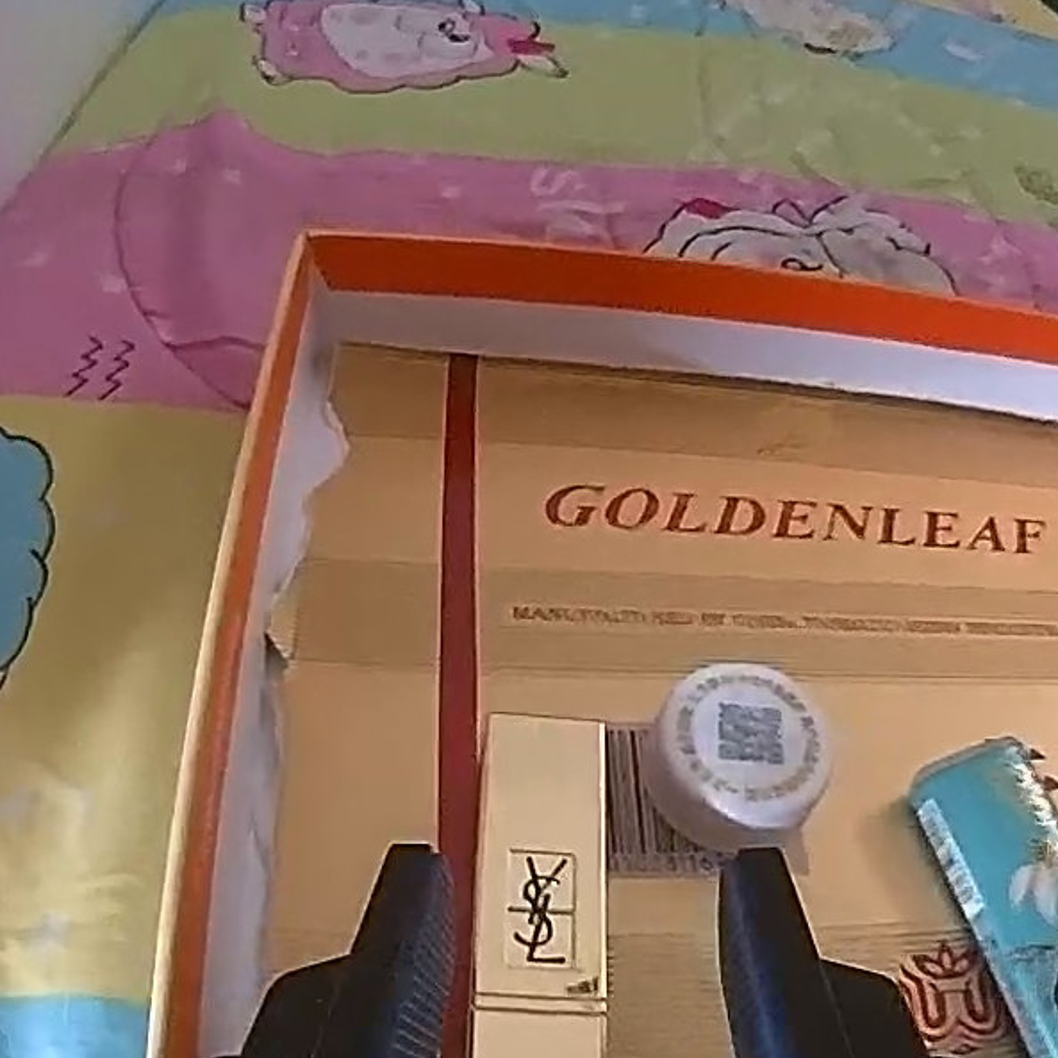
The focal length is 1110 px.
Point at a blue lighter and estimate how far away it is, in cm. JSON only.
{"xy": [1026, 907], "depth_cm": 16.0}
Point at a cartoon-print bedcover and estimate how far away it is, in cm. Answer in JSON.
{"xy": [434, 86], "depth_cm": 34.5}
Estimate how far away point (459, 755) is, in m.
0.176
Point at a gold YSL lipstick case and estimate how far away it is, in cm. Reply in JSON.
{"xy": [541, 907], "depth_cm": 14.4}
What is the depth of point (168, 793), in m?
0.164
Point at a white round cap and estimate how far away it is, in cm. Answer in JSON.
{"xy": [741, 755], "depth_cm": 16.9}
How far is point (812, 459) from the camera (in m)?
0.240
